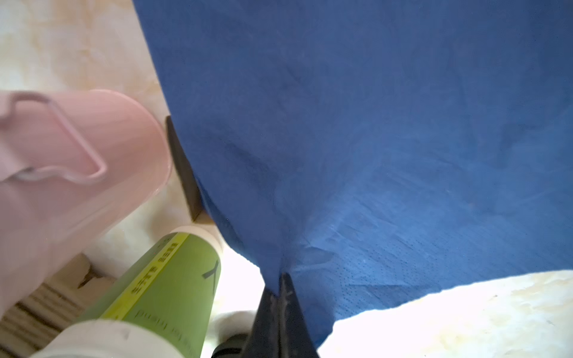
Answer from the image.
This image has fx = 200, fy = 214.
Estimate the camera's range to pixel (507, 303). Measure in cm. That's 21.0 centimetres.
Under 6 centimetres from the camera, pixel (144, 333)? No.
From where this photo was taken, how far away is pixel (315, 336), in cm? I'd estimate 10.2 centimetres.
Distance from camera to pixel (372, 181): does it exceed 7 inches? No.
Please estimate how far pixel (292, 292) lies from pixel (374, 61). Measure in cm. It's about 10.3 centimetres.
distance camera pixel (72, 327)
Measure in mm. Somewhere near 107 millimetres.
